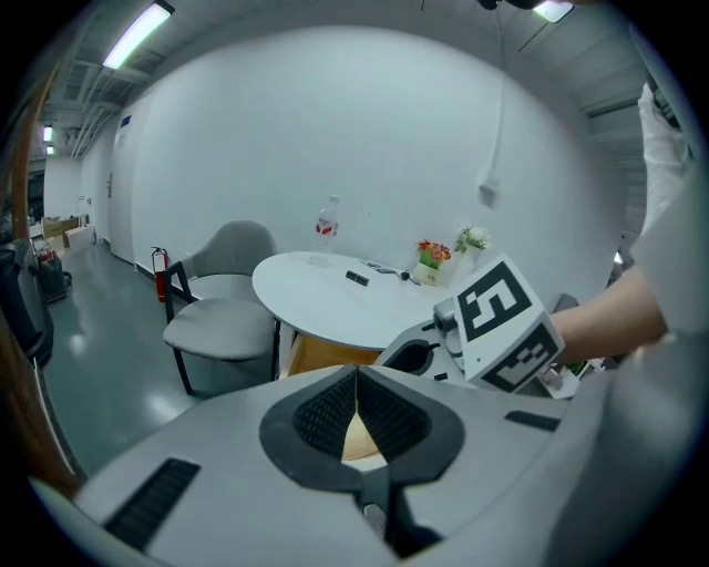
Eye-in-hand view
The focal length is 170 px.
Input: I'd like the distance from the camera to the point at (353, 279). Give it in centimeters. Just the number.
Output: 51.7
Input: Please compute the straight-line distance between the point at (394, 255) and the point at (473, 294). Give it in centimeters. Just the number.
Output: 72.4
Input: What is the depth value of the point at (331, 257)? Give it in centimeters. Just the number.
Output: 69.2
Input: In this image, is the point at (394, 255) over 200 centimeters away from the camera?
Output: No
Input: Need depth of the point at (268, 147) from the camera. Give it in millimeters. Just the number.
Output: 678
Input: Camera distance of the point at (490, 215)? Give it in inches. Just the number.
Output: 27.6
